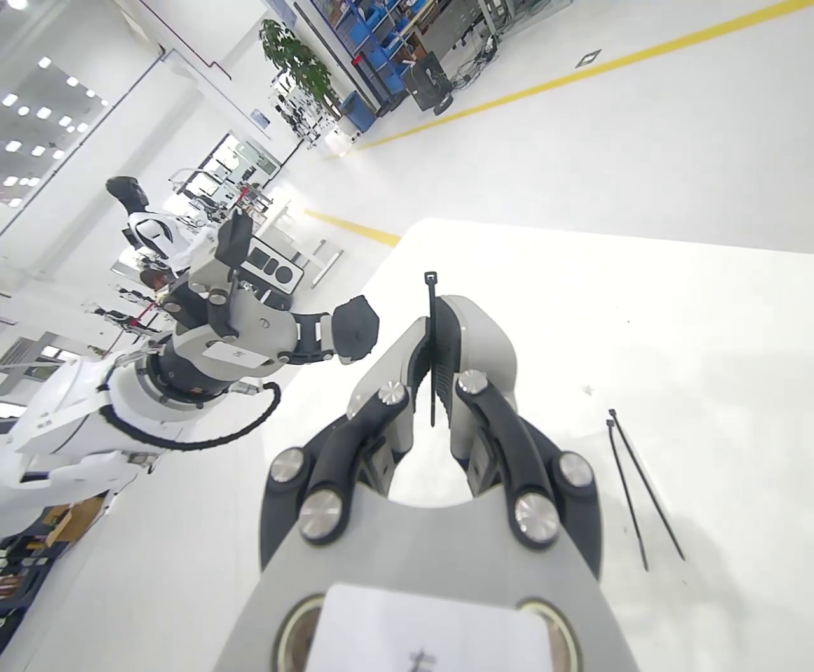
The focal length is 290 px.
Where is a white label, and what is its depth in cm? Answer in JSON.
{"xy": [365, 629], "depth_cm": 4.3}
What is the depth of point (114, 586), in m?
2.028
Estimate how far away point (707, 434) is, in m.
0.208
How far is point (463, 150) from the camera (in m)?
2.323
